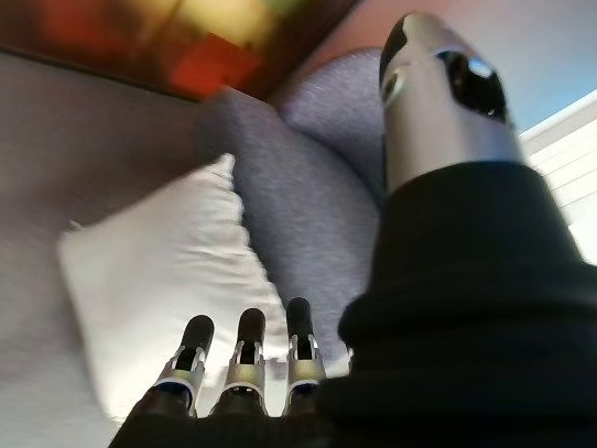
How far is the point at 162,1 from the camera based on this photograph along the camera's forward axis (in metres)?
0.901

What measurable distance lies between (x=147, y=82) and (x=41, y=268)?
29.13 inches

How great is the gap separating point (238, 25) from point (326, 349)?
1032 mm

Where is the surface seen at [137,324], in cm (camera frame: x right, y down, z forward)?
(-26.3, 16.3, 52.2)

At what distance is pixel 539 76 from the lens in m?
1.029

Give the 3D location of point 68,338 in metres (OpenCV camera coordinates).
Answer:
(-0.417, 0.208, 0.574)

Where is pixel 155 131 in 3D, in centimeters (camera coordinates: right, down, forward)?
(-43.4, -28.1, 100.1)

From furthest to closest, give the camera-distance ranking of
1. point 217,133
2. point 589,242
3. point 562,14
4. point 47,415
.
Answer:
1. point 589,242
2. point 562,14
3. point 217,133
4. point 47,415

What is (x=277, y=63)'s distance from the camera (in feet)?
4.368

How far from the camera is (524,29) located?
1.034m

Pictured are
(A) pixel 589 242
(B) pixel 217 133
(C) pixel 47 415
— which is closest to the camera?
(C) pixel 47 415

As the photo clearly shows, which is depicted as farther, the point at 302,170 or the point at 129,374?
the point at 302,170

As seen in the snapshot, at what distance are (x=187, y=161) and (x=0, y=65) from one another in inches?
19.10

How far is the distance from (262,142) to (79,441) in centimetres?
62.4

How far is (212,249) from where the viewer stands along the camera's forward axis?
536 millimetres

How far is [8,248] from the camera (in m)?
0.575

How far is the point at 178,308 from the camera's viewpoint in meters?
0.506

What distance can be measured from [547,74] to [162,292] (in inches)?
46.31

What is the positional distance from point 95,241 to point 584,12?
4.415 ft

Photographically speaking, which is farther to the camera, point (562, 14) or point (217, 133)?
point (562, 14)

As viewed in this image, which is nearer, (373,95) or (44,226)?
(44,226)

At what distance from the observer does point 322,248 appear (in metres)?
0.655

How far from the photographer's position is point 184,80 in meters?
1.171
